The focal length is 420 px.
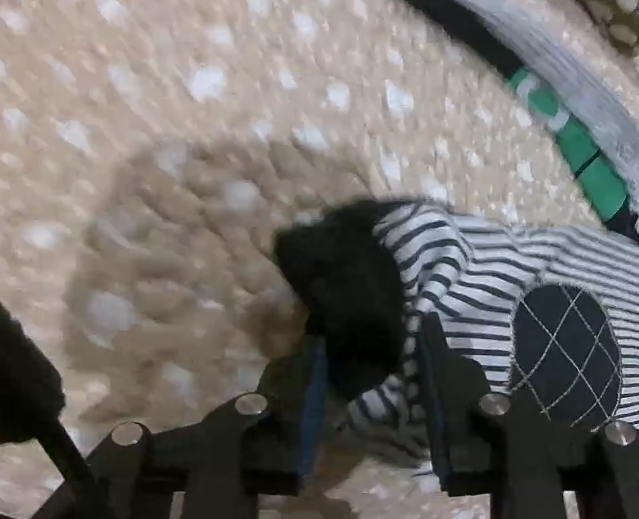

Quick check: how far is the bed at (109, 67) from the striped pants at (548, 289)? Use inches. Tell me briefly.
My estimate is 7.9 in.

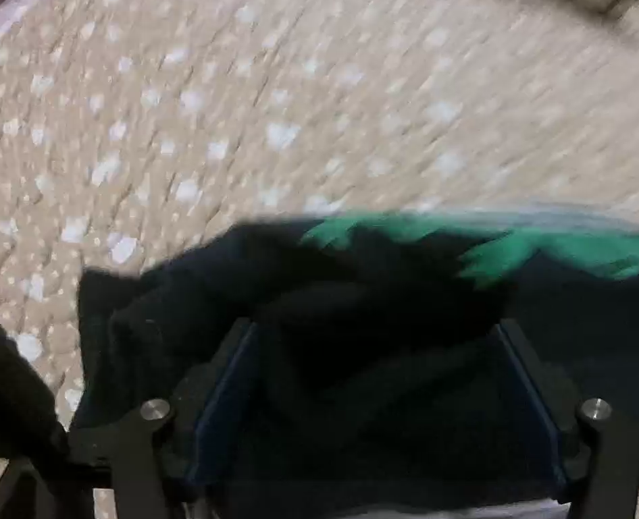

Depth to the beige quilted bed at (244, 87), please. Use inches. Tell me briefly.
That's 8.5 in.

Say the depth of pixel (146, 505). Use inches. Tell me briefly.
Around 2.2 in.

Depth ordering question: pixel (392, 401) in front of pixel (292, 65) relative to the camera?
yes

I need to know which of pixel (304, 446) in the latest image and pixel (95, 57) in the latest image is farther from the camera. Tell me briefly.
Pixel (95, 57) in the latest image, I'd say.

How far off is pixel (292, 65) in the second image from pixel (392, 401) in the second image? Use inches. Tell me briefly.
I get 7.6 in.

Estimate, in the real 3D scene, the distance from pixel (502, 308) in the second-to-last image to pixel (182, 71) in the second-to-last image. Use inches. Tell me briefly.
About 6.1 in.

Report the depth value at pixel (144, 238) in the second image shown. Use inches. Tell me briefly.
It's about 6.5 in away.

